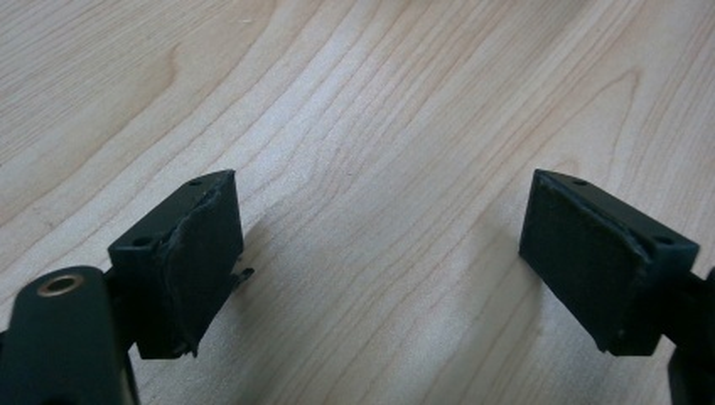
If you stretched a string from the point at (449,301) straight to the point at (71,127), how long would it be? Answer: 12.8 centimeters
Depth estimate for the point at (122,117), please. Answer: 11.8 centimeters
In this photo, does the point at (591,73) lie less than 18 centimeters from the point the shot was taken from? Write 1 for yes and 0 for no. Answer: 1
